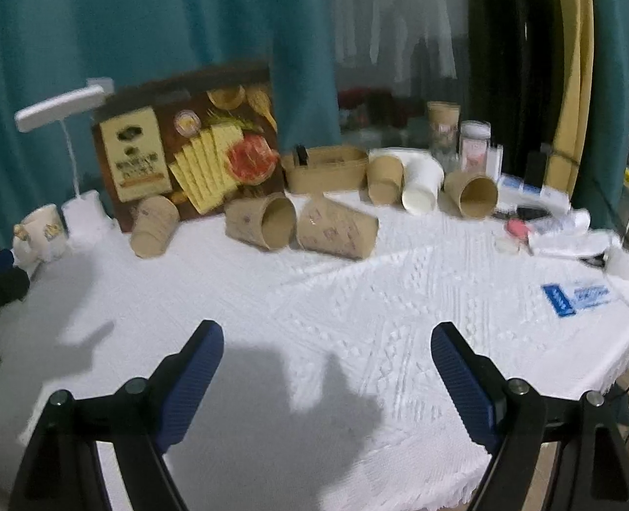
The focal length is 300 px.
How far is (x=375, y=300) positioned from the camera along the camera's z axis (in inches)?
12.35

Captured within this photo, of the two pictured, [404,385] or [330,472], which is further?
[404,385]

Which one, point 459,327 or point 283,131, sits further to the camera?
point 283,131

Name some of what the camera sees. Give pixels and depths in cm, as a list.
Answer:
- white cup (422,186): 43.1 cm
- counter (370,305): 30.9 cm

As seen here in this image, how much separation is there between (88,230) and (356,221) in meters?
0.543

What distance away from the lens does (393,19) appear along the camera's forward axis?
951 mm

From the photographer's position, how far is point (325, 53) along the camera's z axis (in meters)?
0.470

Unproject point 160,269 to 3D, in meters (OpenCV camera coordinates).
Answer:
(-0.223, 0.022, 0.398)

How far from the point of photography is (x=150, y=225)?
406 millimetres

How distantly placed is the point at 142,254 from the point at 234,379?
0.925ft

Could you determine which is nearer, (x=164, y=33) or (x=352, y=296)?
(x=352, y=296)

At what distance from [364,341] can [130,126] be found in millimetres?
481

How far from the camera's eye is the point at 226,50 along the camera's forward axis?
0.490 meters

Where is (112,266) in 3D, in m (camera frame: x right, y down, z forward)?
(-0.328, 0.022, 0.411)

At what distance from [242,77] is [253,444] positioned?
480 millimetres

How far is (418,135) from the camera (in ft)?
3.858

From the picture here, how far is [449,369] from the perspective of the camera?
93 millimetres

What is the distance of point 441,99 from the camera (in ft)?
3.733
